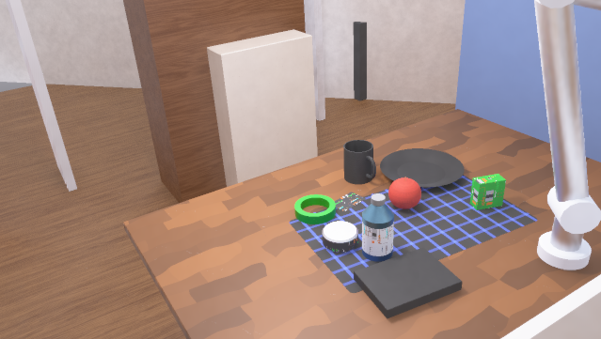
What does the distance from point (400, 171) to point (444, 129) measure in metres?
0.350

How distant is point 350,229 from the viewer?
1204mm

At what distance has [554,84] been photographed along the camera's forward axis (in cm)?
93.1

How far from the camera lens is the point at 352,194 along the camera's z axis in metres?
1.406

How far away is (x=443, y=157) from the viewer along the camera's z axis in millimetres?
1534

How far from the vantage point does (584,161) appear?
0.999m

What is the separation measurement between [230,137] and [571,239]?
5.671 ft

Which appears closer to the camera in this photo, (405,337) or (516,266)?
(405,337)

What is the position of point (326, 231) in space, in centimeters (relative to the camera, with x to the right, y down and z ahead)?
(6.2, 14.5, 120.3)

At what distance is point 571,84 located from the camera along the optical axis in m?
0.922

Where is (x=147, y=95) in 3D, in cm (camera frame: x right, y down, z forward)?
(-79.8, -38.7, 266.4)

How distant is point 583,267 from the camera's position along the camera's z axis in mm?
1089

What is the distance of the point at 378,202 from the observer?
1.100m

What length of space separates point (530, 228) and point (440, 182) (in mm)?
272

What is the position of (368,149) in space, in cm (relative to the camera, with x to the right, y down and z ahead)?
(19.4, -5.7, 147.5)

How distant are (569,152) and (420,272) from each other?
37.2 cm

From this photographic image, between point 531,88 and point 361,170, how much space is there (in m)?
0.632

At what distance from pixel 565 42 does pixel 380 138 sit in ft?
2.804

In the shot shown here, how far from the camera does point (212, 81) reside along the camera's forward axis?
2.509 metres
